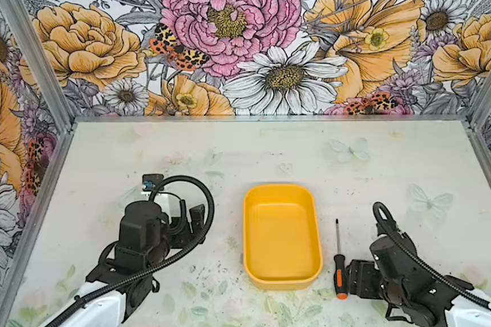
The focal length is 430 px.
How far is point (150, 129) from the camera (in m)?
1.23
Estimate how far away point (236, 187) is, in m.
1.09
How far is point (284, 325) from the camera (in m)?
0.87
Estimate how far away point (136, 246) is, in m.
0.65
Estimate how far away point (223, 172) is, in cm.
112.7
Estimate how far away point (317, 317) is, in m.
0.88
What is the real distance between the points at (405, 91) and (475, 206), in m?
0.37
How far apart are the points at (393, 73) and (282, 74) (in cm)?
29.9
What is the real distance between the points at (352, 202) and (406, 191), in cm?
14.0
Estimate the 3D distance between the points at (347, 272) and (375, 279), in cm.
10.0
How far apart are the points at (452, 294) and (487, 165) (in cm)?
70.1
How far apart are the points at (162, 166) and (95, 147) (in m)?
0.21
